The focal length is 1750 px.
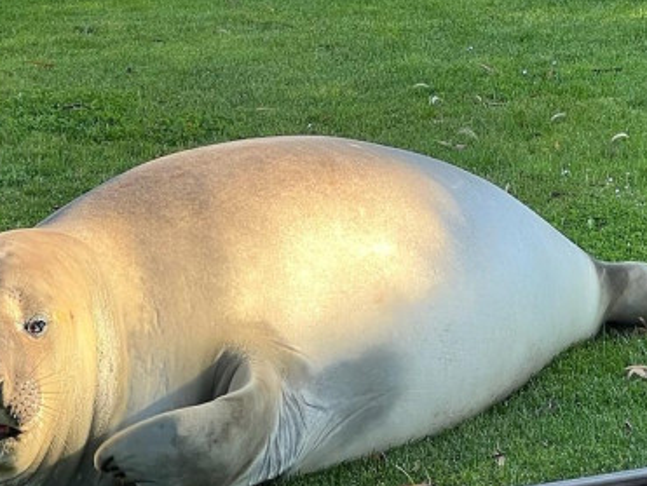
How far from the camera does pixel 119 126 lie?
8107 mm

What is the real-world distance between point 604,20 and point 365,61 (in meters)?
1.63

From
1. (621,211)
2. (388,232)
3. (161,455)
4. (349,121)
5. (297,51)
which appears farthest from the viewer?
(297,51)

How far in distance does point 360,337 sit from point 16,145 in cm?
357

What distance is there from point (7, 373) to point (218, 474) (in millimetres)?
584

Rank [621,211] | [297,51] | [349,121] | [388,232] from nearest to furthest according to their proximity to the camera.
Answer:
[388,232]
[621,211]
[349,121]
[297,51]

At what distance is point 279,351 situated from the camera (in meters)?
4.61

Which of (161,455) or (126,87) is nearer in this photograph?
(161,455)

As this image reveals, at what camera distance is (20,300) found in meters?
4.22

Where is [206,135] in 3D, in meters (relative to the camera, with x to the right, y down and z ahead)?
(-0.53, -0.49, 7.94)

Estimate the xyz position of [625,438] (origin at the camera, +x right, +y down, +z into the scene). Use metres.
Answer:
(0.83, 0.53, 4.81)

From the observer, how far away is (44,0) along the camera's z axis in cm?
1097

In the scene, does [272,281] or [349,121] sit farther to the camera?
[349,121]

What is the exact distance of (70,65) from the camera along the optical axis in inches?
369

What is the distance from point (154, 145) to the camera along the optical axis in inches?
309

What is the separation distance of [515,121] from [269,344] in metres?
3.76

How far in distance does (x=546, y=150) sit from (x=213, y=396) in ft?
11.3

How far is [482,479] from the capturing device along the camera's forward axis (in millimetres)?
4562

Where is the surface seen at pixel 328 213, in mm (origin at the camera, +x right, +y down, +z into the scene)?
(15, -83, 4910)

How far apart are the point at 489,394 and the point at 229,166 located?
1.00m

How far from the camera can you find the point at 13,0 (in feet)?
35.9

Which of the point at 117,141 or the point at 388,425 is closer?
the point at 388,425

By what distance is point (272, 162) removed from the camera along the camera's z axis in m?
5.03
